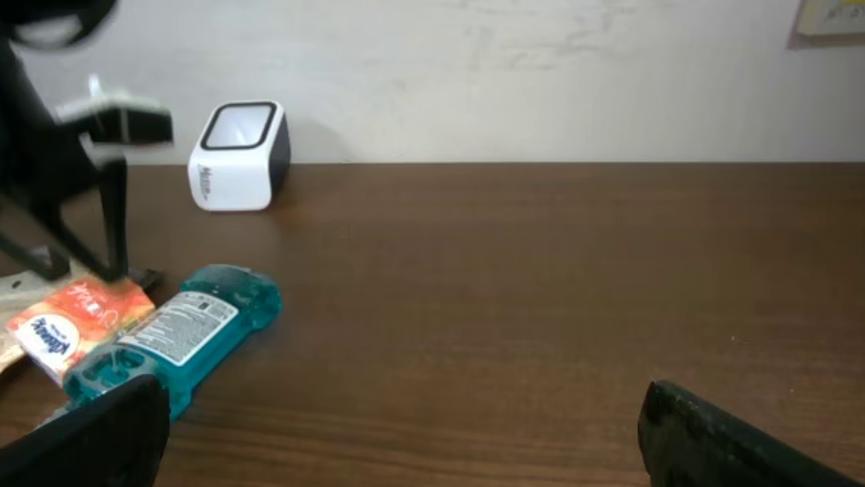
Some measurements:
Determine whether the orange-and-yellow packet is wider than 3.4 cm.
Yes

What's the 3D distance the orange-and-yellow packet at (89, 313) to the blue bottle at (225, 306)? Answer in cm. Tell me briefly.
Somewhere around 8.7 cm.

